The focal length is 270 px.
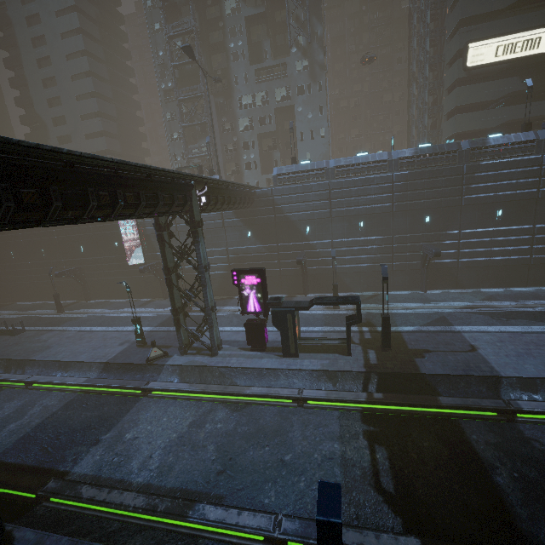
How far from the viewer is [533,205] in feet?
80.6

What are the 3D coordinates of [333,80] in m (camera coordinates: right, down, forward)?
(13.73, -43.29, 61.44)

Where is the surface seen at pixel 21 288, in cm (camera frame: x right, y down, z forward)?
(-3722, 234, 4044)

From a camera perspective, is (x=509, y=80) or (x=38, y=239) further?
(x=38, y=239)

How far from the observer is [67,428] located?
15.5 metres

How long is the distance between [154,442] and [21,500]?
17.1 feet

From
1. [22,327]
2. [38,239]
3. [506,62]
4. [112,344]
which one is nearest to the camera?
[112,344]

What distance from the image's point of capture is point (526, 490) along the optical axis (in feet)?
32.9

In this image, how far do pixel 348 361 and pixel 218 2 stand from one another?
4980 cm

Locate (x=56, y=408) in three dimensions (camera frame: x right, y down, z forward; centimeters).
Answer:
(-1379, 868, 1741)

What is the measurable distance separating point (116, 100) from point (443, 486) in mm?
66674

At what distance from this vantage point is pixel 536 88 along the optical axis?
104 ft

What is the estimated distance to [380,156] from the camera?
2672 centimetres

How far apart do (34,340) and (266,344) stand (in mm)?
22951

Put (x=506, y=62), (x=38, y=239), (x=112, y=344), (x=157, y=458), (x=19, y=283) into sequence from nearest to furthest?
(x=157, y=458) → (x=112, y=344) → (x=506, y=62) → (x=38, y=239) → (x=19, y=283)

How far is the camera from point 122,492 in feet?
35.2

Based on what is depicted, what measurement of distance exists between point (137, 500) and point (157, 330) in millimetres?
16115

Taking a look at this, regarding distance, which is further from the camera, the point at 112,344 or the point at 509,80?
the point at 509,80

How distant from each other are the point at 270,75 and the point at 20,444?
46.7 metres

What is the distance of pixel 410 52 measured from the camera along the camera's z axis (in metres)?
43.0

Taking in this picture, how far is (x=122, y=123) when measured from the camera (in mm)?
52531

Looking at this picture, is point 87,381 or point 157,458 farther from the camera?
point 87,381

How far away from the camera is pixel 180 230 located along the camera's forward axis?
3241cm
